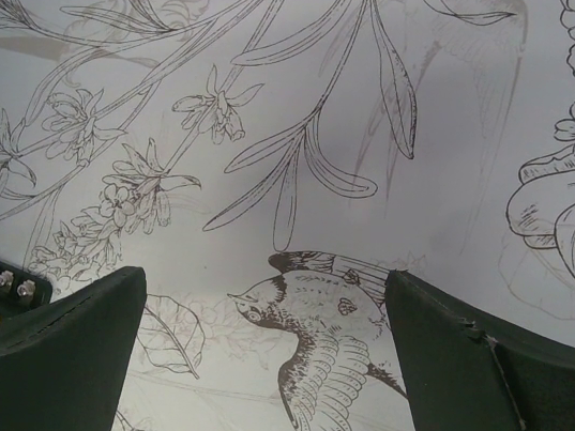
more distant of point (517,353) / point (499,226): point (499,226)
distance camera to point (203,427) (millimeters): 193
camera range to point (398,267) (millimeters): 180
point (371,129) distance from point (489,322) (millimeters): 111
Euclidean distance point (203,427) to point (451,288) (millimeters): 129
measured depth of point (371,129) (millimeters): 188
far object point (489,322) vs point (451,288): point (451,288)
